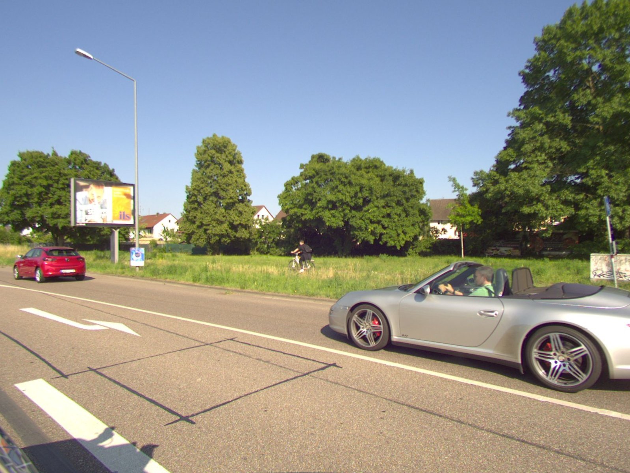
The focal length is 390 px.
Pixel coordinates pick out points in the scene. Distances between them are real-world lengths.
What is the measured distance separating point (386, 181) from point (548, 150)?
13.4 metres

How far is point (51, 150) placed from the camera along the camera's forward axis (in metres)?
60.3

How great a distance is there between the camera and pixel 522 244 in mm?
43477

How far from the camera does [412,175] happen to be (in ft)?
127

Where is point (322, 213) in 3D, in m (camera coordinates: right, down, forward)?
(0.69, -2.07, 35.84)

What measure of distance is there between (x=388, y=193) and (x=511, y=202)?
11657mm

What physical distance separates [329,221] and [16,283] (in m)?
24.3

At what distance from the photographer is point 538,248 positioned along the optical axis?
4300cm

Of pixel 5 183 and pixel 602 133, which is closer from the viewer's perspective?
pixel 602 133

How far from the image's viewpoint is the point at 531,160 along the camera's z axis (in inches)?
1279

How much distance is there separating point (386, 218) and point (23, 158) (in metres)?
53.6

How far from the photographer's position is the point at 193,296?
39.4 ft

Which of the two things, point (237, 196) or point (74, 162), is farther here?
point (74, 162)

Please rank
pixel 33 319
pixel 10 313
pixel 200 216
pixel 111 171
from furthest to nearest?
1. pixel 111 171
2. pixel 200 216
3. pixel 10 313
4. pixel 33 319

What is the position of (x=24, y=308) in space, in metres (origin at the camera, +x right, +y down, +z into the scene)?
(-6.96, 1.68, 9.21)

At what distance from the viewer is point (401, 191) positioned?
37.1 meters

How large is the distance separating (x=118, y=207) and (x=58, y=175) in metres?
35.5

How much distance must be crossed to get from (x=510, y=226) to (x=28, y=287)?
3599cm

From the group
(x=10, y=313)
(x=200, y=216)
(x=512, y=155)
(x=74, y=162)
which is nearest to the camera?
(x=10, y=313)

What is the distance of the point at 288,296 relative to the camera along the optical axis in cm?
1140

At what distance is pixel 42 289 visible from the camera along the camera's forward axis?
1335 cm

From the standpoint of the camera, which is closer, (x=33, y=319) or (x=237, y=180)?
(x=33, y=319)

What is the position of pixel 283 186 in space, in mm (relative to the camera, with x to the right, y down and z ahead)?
(-3636, -5483, 44514)
